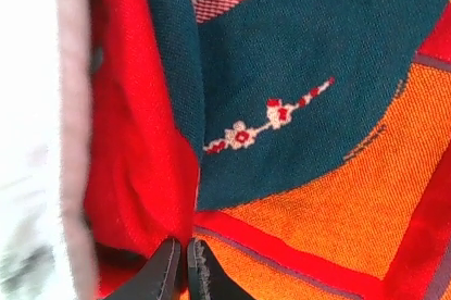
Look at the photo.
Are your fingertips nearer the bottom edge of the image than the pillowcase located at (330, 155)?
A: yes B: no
A: yes
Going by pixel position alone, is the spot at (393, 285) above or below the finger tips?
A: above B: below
B: below
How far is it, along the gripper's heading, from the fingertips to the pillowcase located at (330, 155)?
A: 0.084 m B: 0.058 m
B: 0.058 m
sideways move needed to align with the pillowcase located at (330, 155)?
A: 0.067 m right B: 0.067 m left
A: 0.067 m right
